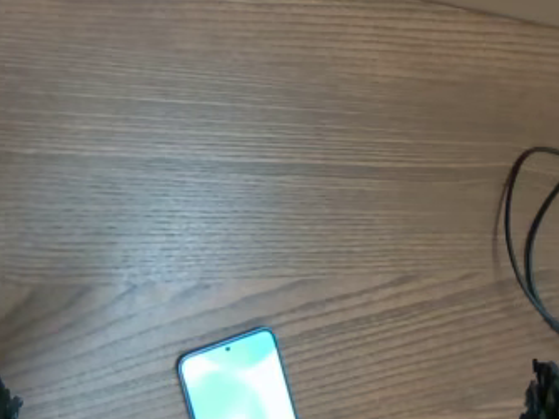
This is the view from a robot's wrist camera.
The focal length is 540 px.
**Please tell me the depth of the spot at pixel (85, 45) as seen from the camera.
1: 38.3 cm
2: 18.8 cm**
1

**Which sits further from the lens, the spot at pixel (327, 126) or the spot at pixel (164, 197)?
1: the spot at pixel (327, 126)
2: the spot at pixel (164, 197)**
1

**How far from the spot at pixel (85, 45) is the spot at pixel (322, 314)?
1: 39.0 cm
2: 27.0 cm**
2

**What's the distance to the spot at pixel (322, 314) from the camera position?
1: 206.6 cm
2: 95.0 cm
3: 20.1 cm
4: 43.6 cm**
4

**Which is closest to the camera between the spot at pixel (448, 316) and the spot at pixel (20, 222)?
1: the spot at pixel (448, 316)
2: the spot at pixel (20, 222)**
2

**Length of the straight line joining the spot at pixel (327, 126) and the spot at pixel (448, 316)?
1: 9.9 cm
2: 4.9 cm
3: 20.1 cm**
3

